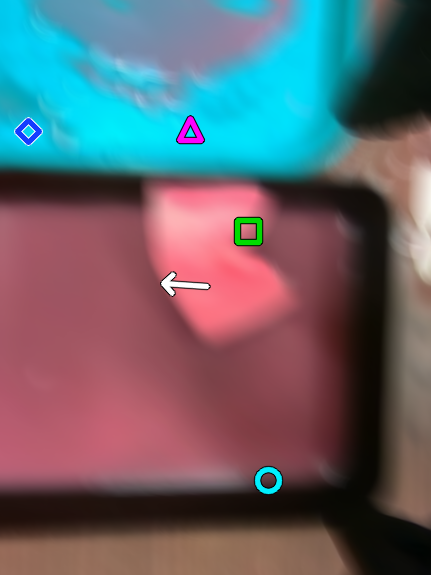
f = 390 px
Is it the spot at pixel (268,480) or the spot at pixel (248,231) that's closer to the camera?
The spot at pixel (248,231)

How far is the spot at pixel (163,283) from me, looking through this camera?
233 mm

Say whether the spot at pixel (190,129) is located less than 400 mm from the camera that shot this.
Yes

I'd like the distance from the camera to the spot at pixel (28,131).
231 mm

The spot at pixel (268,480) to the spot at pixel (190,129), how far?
220 mm

